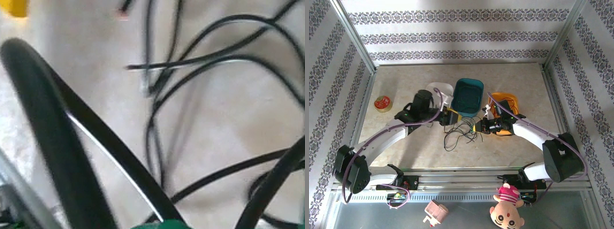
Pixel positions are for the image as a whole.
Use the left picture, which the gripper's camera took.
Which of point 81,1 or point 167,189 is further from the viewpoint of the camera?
point 81,1

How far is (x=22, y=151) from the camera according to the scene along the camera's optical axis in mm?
501

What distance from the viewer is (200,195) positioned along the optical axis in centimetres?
24.0

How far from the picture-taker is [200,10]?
23.1 cm

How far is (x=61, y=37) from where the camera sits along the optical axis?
386mm

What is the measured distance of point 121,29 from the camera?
30.2cm

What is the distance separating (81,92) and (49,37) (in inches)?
3.07

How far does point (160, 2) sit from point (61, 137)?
0.734 ft

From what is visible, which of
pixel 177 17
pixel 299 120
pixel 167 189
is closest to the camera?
pixel 299 120

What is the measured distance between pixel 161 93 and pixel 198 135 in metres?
0.04

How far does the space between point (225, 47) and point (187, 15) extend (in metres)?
0.04

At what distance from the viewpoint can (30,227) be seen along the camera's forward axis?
0.48 m

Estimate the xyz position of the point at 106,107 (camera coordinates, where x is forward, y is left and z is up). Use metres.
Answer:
(0.327, 0.032, 0.004)

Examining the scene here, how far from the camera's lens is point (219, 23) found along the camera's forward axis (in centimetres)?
21.8

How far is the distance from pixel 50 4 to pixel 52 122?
0.37 m

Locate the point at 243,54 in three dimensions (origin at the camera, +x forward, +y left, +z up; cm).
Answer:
(20.6, -4.2, 2.7)

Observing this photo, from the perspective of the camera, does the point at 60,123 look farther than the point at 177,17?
No

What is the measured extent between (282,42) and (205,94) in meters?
0.06

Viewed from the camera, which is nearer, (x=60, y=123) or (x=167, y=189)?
(x=60, y=123)

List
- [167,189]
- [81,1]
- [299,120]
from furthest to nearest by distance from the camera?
[81,1] > [167,189] > [299,120]

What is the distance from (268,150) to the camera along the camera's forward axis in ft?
0.64

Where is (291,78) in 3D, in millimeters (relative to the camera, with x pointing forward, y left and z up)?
(183, -58, 15)

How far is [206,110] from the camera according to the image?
0.762 feet
